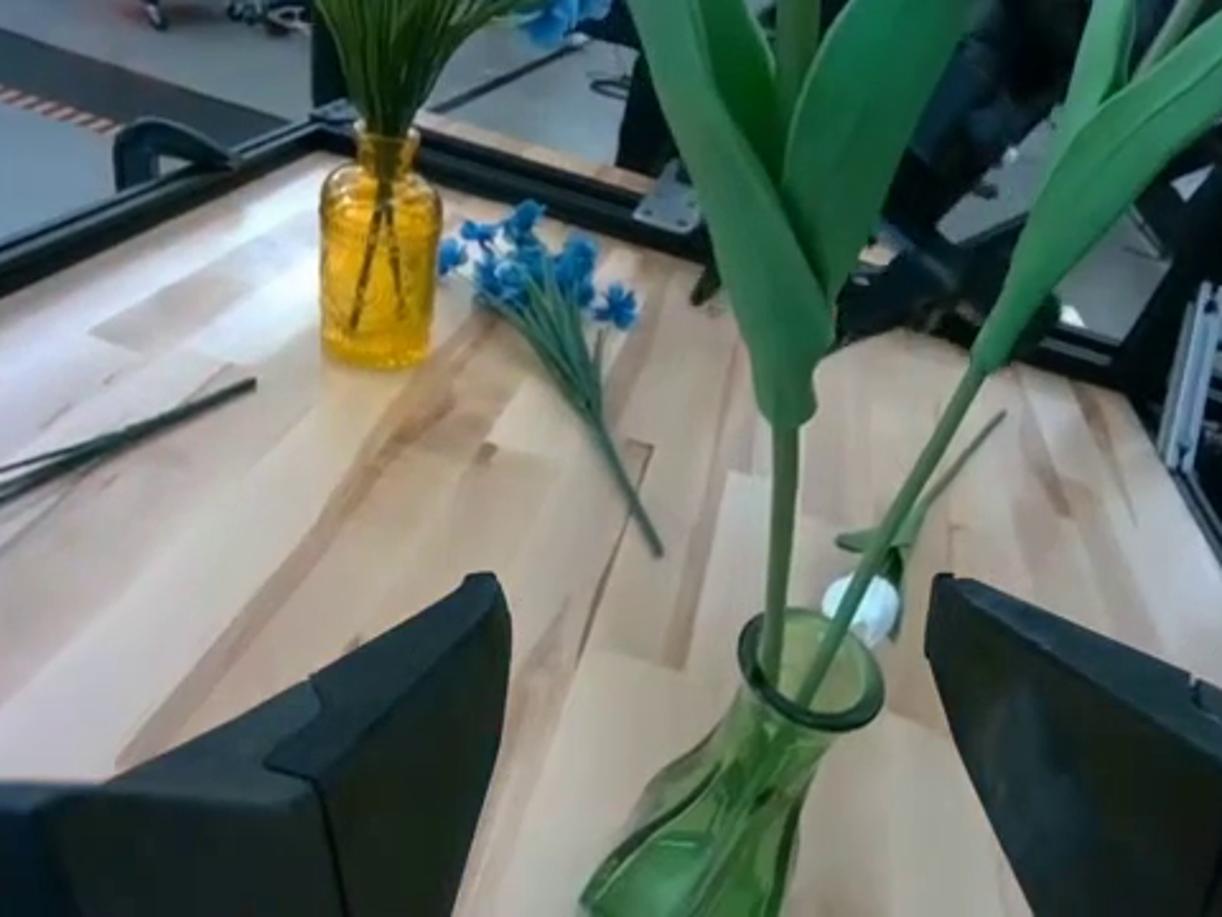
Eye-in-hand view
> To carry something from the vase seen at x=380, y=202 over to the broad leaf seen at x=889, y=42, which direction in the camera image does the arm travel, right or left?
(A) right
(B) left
(A) right
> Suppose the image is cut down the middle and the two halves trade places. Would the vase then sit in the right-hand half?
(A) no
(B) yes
(B) yes
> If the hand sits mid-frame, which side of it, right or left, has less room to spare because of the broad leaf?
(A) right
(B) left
(A) right
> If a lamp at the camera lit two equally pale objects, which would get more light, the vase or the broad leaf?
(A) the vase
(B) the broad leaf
(B) the broad leaf
